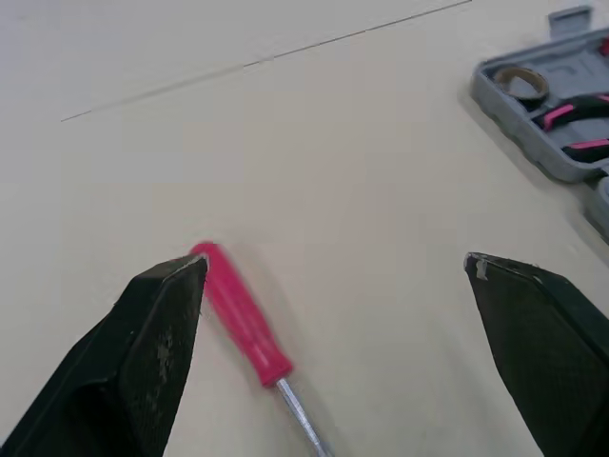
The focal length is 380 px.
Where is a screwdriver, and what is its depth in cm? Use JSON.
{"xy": [240, 314], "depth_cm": 19.3}
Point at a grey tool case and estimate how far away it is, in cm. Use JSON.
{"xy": [572, 64], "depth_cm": 30.1}
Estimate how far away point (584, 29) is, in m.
0.309
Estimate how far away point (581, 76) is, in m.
0.288
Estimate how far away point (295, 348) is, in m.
0.197
